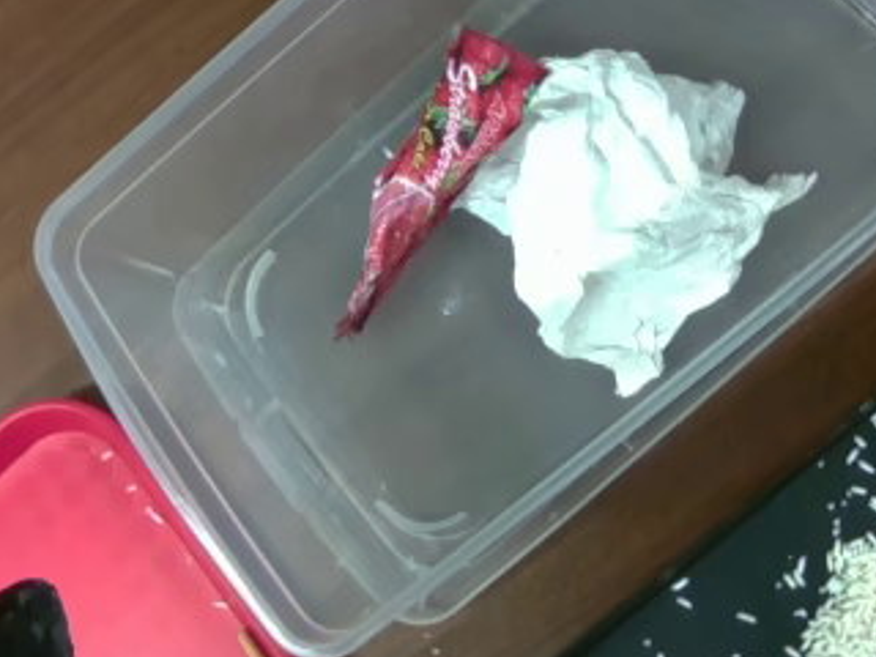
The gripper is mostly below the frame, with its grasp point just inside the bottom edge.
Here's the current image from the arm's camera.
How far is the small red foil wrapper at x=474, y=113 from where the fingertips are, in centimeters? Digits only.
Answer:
28.2
